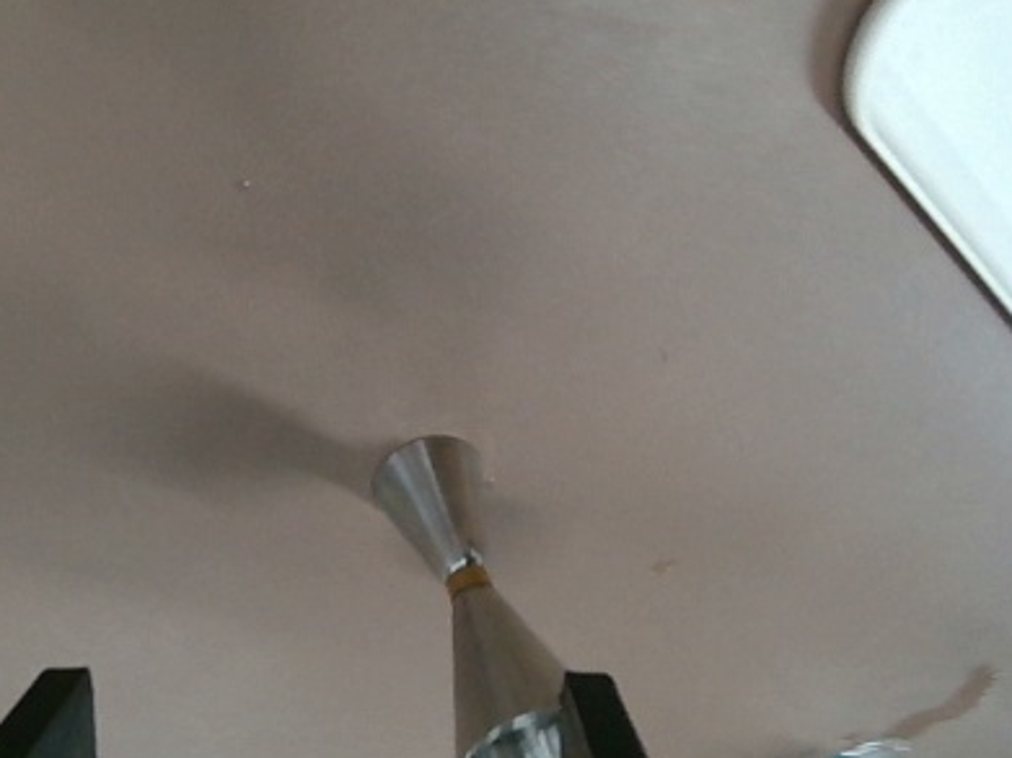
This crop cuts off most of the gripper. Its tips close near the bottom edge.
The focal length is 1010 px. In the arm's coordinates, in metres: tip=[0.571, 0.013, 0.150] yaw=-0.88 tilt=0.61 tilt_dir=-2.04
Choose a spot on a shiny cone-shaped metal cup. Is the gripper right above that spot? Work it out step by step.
Shiny cone-shaped metal cup: at (511, 679)
Going straight down, the gripper lands at: (196, 272)
Error right in the image ≈ 0.063 m
Error up in the image ≈ -0.092 m
Image right, in the arm's axes = (cos(yaw), sin(yaw)) = (cos(-0.88), sin(-0.88)) = (0.637, -0.771)
Image up, in the arm's axes = (-sin(yaw), cos(yaw)) = (0.771, 0.637)
Move = error right × image right + error up × image up = 0.063 × (0.637, -0.771) + (-0.092) × (0.771, 0.637) = (-0.031, -0.107) m
Target = tip + move = (0.571, 0.013) + (-0.031, -0.107) = (0.540, -0.094) m
Length of the move = √((-0.031)² + (-0.107)²) = 0.111 m
Lined up (within 0.02 m)? 0.111 ≥ 0.02, so no
